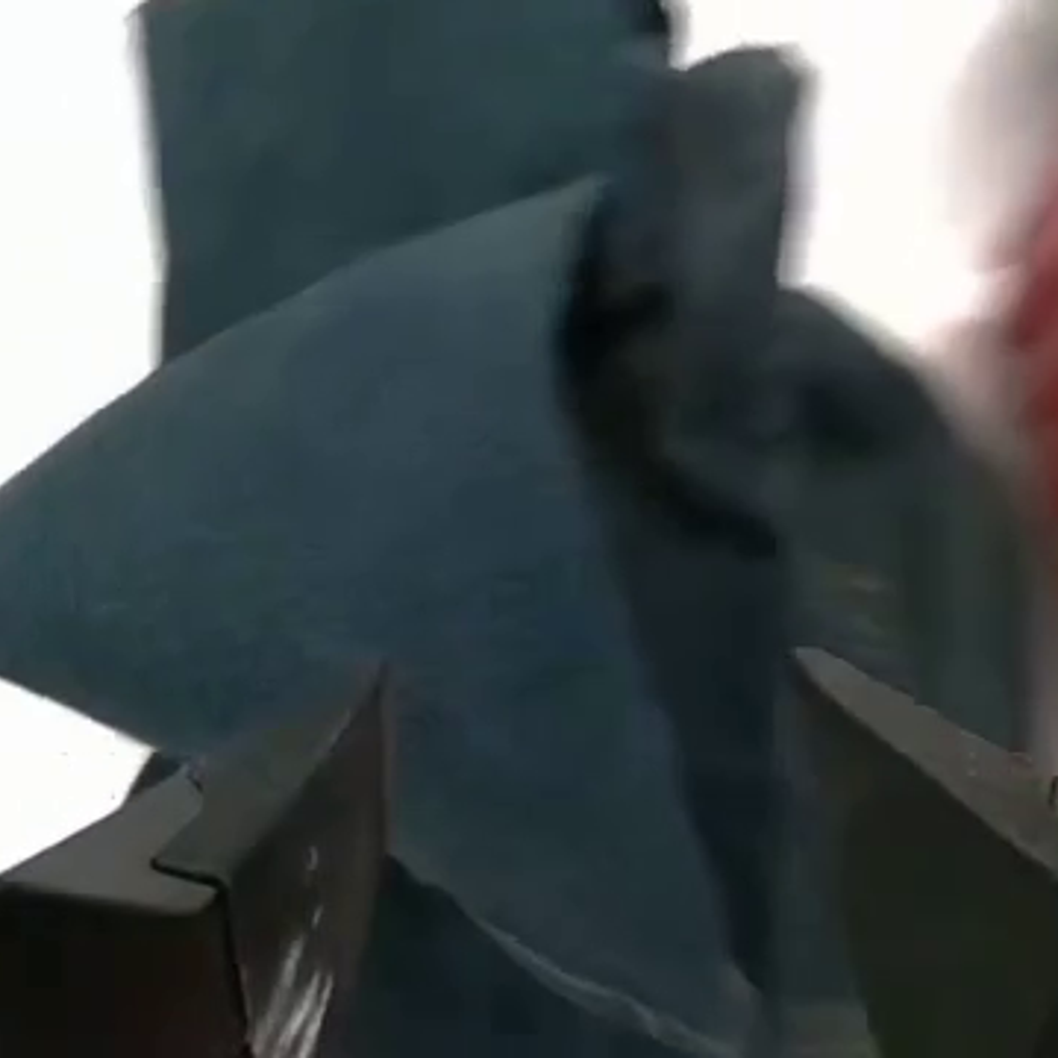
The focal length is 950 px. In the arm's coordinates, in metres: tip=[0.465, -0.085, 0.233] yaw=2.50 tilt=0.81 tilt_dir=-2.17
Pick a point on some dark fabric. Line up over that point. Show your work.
Dark fabric: at (362, 119)
Spot straight below the gripper: (569, 833)
Offset right in the picture: about -0.061 m
Offset up in the picture: about 0.238 m
Picture right, in the arm's axes = (cos(yaw), sin(yaw)) = (cos(2.50), sin(2.50)) = (-0.801, 0.598)
Picture up, in the arm's axes = (-sin(yaw), cos(yaw)) = (-0.598, -0.801)
Move = offset right * picture right + offset up * picture up = -0.061 * (-0.801, 0.598) + 0.238 * (-0.598, -0.801) = (-0.093, -0.227) m
New position = tip + move = (0.465, -0.085) + (-0.093, -0.227) = (0.372, -0.312) m
Length of the move = sqrt((-0.093)^2 + (-0.227)^2) = 0.245 m
Lined up already (within 0.02 m)? 0.245 >= 0.02, so no
